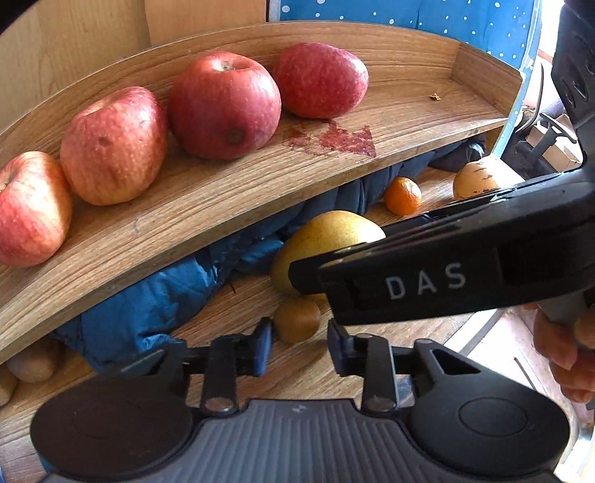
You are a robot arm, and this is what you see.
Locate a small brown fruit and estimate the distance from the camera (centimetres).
(296, 320), 15 centimeters
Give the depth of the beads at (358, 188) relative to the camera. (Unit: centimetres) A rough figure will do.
No beads in this image.
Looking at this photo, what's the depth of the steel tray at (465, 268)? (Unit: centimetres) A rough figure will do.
Steel tray not visible.
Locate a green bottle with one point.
Not in this picture.
